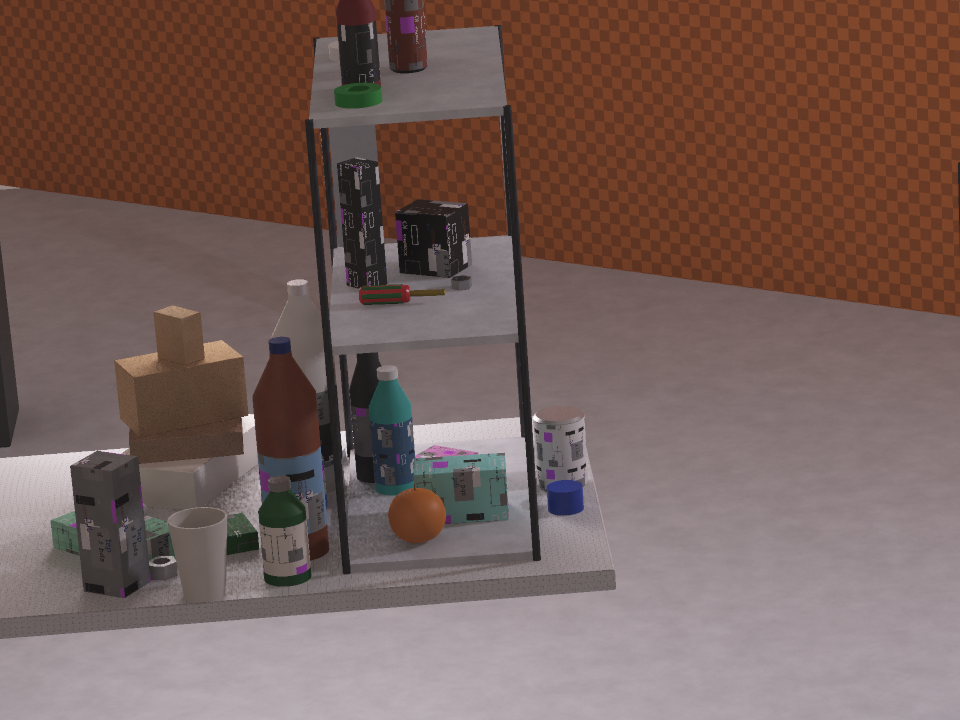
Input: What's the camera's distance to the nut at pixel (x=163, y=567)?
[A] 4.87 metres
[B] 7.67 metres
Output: [A]
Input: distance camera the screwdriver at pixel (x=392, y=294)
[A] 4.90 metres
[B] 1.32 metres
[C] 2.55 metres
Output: [A]
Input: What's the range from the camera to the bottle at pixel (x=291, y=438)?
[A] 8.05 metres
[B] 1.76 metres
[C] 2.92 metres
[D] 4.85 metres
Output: [D]
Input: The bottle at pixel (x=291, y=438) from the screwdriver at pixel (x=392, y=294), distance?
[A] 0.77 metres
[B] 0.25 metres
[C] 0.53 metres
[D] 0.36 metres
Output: [B]
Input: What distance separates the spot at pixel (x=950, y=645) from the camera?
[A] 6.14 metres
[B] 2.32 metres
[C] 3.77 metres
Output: [A]
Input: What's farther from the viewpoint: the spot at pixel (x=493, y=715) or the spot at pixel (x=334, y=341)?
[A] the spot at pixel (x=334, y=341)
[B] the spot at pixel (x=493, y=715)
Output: [B]
